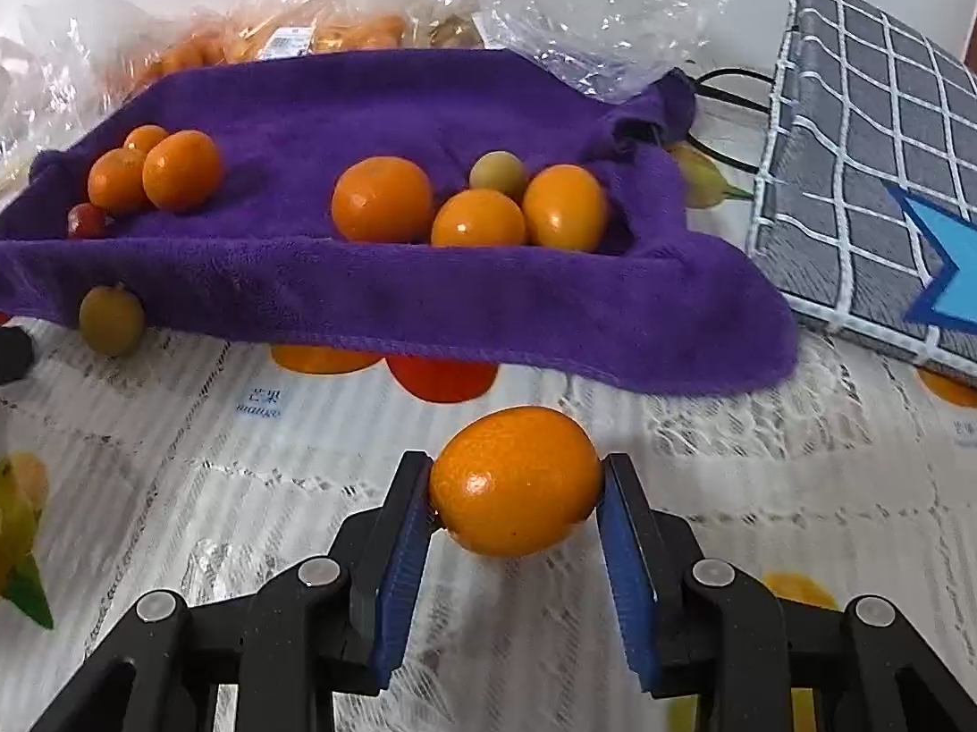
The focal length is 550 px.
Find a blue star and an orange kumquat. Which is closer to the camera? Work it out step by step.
Blue star: pixel (953, 222), depth: about 21.0 cm
Orange kumquat: pixel (517, 481), depth: about 10.2 cm
Compare the depths: 10.2 < 21.0
Closer to the camera: orange kumquat
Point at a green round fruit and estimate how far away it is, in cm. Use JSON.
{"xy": [110, 320], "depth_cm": 16.4}
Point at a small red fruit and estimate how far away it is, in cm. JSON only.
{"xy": [86, 222], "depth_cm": 20.8}
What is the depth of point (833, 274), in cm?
17.6
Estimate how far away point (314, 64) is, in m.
0.310
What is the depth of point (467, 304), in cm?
16.3
